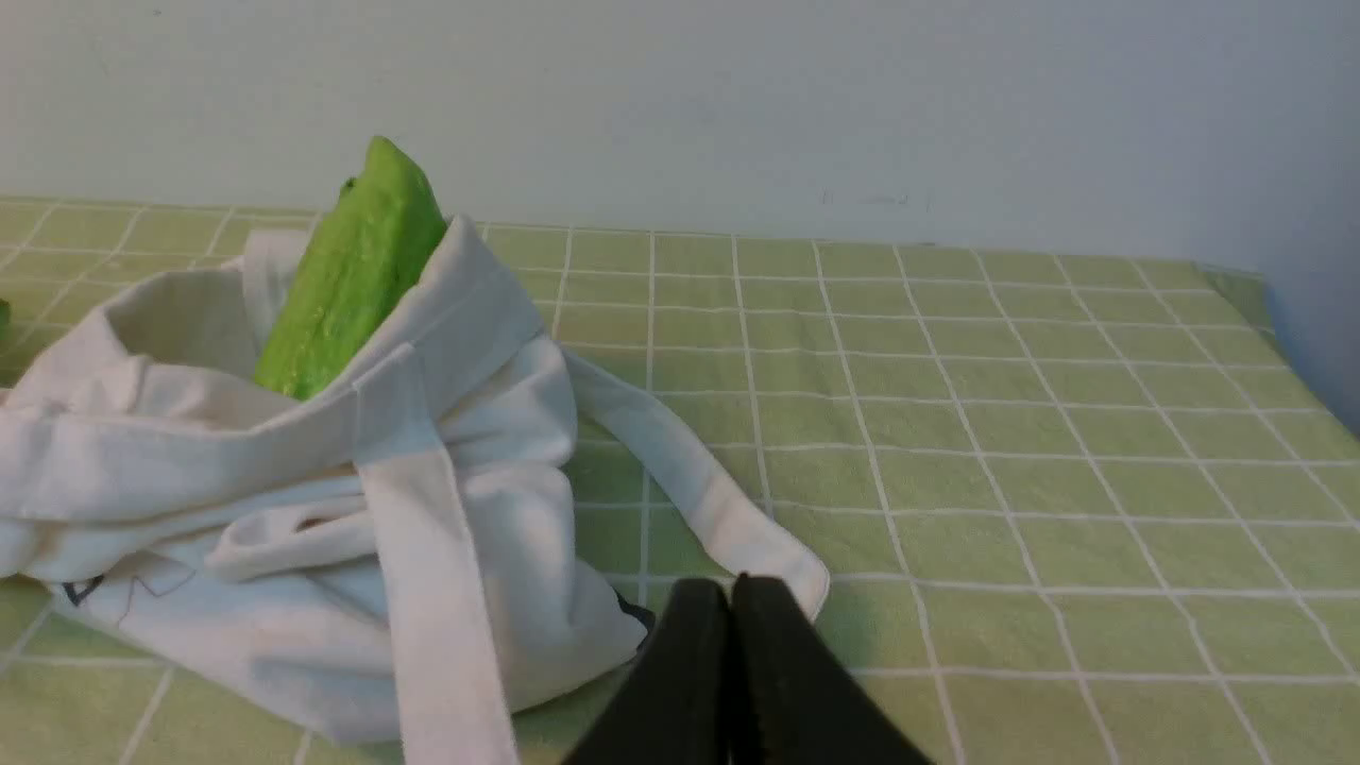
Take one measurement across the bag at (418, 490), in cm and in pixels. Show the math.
Physical size ~ 14.0 cm
Edge pixels: (231, 689), (556, 345)
Apparent size = sqrt((556 - 231)**2 + (689 - 345)**2) = 473 px
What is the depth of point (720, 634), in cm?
10.1
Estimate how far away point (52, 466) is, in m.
0.241
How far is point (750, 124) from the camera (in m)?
0.535
